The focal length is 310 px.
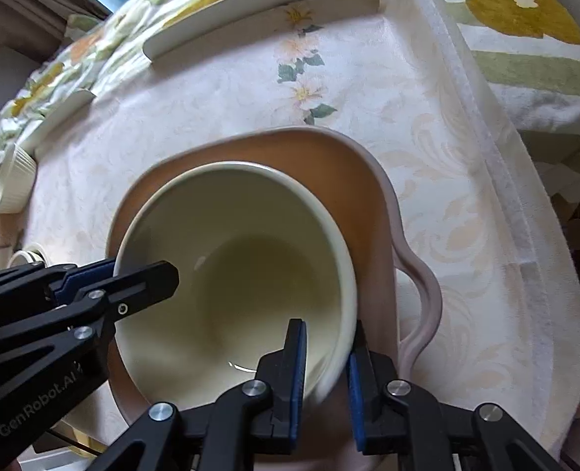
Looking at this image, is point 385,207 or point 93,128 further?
point 93,128

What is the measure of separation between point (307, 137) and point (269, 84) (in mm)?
123

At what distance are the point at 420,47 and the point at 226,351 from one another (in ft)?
0.745

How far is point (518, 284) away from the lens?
0.377 feet

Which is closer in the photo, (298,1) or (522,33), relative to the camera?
(298,1)

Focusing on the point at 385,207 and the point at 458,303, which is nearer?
the point at 385,207

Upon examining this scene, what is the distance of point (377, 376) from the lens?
0.257 ft

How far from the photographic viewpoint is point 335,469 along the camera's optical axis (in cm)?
8.5

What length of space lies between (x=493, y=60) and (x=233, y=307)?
491mm

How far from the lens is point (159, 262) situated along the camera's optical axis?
0.432 ft

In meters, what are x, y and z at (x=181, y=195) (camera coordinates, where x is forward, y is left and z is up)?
(0.130, 0.049, 0.018)

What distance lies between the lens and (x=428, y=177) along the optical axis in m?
0.156

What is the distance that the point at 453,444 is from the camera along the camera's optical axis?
0.055 meters

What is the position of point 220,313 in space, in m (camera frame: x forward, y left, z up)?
(0.161, 0.039, -0.042)

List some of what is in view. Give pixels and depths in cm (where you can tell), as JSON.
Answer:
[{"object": "looped handle", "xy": [427, 306], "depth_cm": 8.7}, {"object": "ribbed cup", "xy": [16, 182]}, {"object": "flowered quilt", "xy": [520, 14]}]

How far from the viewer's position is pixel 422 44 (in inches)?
6.27

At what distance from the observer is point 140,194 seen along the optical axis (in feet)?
0.469

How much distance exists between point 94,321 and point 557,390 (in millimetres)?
198
